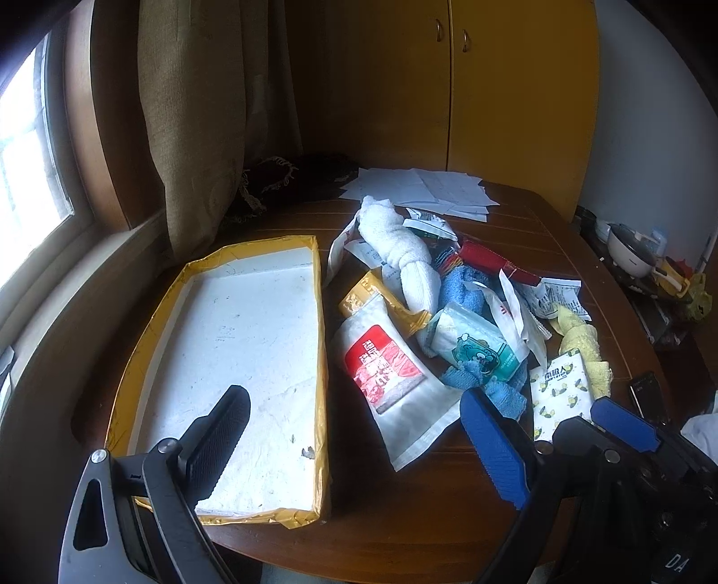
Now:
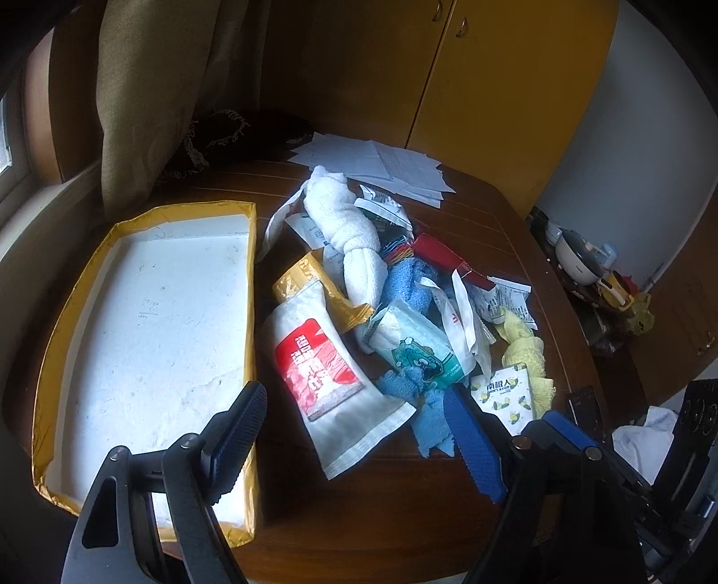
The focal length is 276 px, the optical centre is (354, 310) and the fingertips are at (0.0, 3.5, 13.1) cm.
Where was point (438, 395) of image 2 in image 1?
[497, 386]
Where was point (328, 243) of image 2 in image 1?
[385, 263]
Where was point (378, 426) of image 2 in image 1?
[442, 417]
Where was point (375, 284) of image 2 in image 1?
[430, 292]
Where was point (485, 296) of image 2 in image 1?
[535, 293]
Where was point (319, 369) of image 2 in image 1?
[385, 366]
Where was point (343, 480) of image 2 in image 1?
[410, 471]
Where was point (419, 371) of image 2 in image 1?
[477, 364]
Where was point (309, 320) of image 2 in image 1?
[374, 327]
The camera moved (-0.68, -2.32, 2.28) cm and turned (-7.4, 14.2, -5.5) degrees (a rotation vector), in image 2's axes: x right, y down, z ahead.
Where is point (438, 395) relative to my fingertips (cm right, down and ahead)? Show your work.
In image 1: (497, 386)
Lens distortion: too large to triangulate
Depth by eye ≈ 19.4 cm
Right of the camera ≈ 6.3 cm
Down from the camera ≈ 6.4 cm
From the fingertips = (right, down, depth) - fingertips = (6.3, 6.4, 19.4) - (0.0, 3.5, 13.1) = (6.3, 2.9, 6.3) cm
If I closed now, would that point be between the fingertips? no
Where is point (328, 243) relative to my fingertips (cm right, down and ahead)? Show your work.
In image 1: (385, 263)
Lens distortion: small
With the camera's turn undone = (385, 263) rotated by (7.4, -14.2, 5.5) degrees = (322, 225)
Shift in y = 225 - 243 = -18 px
Pixels from centre = 225 - 310 = -85 px
Depth = (focal length · move down - pixels from centre · move ahead) / shift = (276 · (-2.32) - (-85) · 2.28) / (-18) = (-640.32 - (-193.8)) / (-18) = -446.52 / (-18) = 24.8 cm
Right of the camera = (x - centre x) · depth / focal length = (328 - 354) · 24.8 / 276 = -2.3 cm
Down from the camera = (y - centre y) · depth / focal length = (243 - 310) · 24.8 / 276 = -6.0 cm
From the fingertips = (right, down, depth) - fingertips = (-2.3, -6.0, 24.8) - (0.0, 3.5, 13.1) = (-2.3, -9.5, 11.7) cm
If I closed now, would that point be between the fingertips? no
